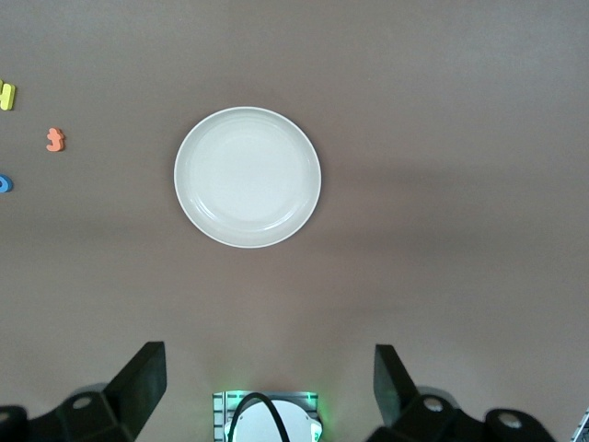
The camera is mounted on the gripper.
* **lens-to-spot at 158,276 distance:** 55.9 cm.
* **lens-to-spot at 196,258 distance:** 55.1 cm.
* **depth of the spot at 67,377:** 62.5 cm.
